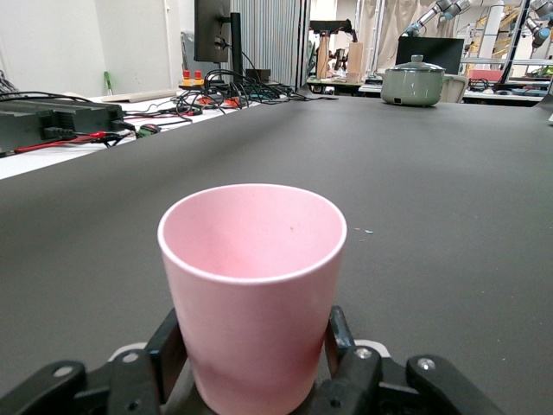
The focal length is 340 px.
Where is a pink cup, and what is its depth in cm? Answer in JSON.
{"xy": [252, 251], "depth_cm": 15.3}
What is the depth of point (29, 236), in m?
0.275
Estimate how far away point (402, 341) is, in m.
0.181
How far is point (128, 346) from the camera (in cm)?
16.9
